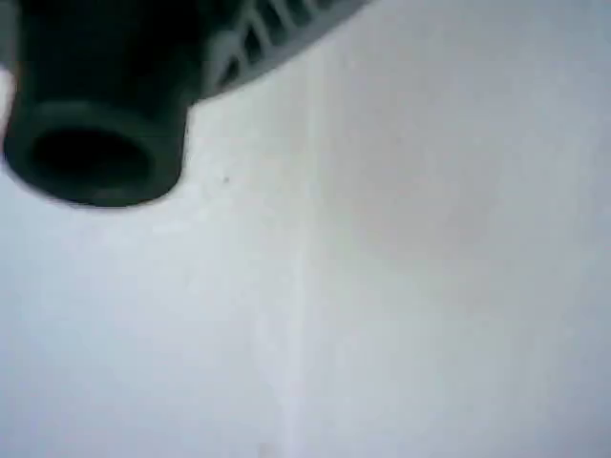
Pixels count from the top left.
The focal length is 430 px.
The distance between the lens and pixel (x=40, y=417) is 25cm.
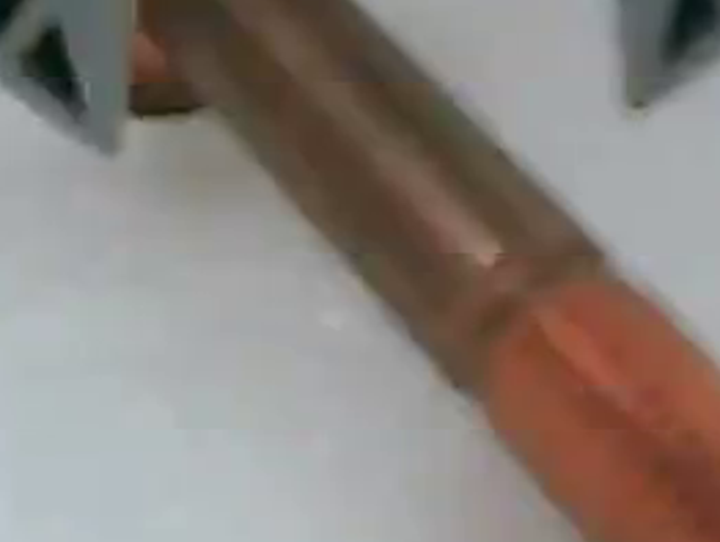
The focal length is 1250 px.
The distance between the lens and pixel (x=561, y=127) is 17cm.
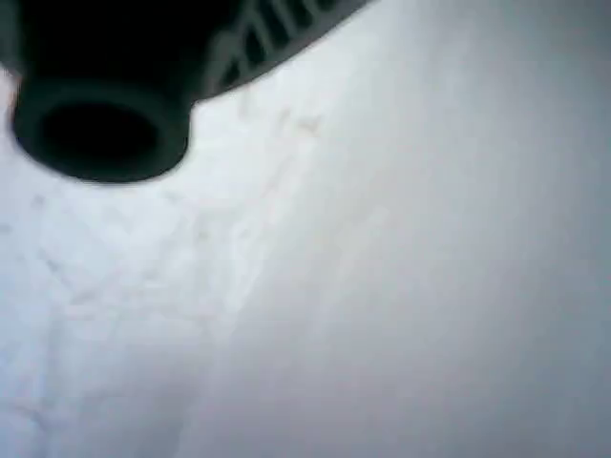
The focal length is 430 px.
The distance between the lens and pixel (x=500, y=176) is 22cm.
